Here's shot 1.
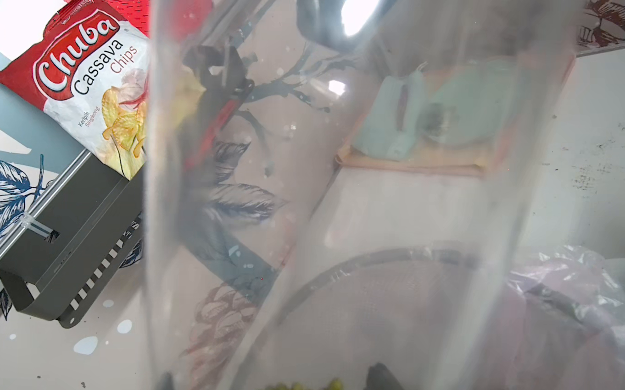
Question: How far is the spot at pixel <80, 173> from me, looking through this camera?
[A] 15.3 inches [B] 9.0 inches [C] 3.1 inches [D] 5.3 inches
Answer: A

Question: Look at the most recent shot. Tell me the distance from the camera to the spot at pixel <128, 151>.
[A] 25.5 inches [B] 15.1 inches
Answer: B

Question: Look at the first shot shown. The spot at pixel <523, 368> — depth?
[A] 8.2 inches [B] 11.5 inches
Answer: A

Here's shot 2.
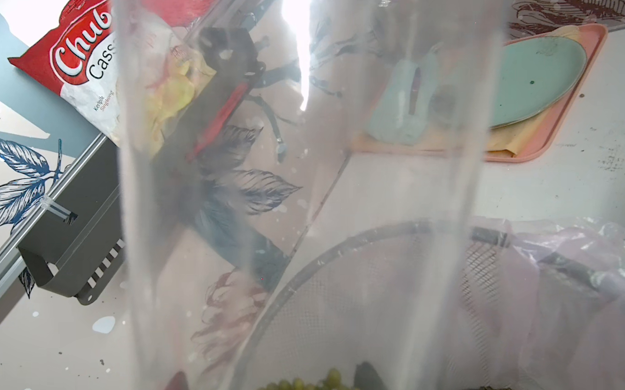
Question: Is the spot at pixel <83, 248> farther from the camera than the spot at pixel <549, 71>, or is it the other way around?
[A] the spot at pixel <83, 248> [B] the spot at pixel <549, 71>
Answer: B

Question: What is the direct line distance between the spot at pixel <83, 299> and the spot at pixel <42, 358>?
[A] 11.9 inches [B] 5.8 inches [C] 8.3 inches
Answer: C

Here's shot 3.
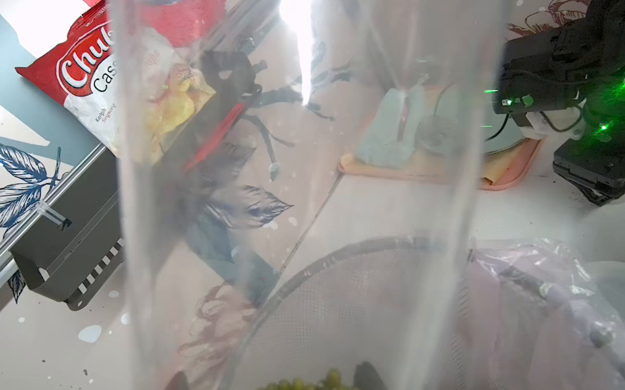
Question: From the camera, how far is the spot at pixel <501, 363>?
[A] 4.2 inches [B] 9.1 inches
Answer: B

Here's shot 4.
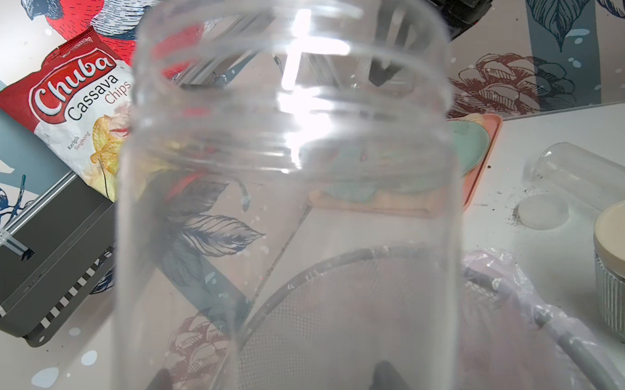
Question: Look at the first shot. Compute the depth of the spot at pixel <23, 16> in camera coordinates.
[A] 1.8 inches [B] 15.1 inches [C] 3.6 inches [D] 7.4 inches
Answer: B

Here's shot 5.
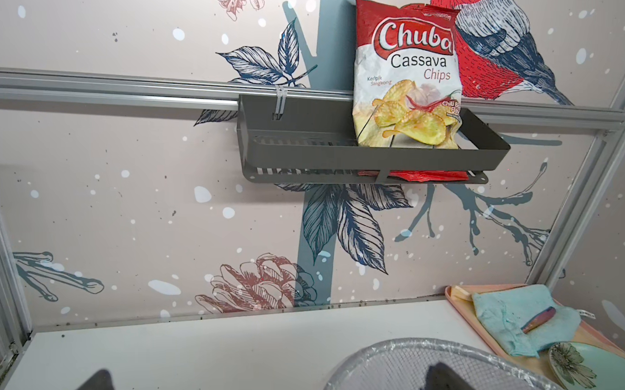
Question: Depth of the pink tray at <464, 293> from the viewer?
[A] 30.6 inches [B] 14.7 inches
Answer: A

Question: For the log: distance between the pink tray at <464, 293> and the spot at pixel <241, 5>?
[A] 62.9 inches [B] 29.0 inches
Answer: B

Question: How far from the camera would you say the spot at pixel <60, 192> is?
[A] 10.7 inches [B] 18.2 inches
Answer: B

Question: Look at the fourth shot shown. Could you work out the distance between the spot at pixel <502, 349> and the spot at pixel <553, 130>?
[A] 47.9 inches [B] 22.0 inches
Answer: B

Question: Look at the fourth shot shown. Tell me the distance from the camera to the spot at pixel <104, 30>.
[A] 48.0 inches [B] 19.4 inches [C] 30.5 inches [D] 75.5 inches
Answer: B

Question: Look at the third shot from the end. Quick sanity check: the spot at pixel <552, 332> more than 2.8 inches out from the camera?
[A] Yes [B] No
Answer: A

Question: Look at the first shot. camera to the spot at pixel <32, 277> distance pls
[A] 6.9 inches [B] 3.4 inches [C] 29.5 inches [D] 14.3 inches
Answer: D

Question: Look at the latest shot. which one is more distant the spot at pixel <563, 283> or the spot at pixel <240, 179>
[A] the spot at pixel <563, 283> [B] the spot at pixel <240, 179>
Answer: A

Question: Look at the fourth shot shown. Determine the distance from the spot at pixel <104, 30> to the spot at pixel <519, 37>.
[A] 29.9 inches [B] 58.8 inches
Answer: A

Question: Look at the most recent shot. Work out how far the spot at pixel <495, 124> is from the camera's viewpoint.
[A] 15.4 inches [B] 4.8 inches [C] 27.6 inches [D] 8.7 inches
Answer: C

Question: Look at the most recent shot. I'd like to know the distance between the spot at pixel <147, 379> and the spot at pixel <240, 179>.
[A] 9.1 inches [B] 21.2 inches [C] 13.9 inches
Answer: C

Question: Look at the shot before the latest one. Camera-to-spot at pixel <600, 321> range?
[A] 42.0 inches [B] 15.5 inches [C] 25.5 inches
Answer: B

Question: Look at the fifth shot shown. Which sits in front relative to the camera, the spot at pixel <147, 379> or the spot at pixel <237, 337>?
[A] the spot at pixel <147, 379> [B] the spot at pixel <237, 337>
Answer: A

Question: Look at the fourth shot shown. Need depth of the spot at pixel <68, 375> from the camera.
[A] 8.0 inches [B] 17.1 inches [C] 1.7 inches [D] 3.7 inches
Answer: B

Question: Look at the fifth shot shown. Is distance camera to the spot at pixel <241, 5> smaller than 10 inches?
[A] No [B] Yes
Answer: A

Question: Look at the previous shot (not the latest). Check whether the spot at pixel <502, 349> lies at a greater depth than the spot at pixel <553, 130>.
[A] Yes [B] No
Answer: B

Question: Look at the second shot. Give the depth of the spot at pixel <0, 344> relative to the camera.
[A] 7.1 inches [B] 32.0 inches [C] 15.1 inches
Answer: C

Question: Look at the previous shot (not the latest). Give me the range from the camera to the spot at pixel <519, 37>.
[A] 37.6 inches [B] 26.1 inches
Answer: B

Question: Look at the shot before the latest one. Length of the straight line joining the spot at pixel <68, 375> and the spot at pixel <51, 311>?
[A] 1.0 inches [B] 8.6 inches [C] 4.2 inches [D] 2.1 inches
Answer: B

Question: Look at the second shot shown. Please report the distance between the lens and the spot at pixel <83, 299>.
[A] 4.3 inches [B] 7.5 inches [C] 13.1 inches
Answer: C

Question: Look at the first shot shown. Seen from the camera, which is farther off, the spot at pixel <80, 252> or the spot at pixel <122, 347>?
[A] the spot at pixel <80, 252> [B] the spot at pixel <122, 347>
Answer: B

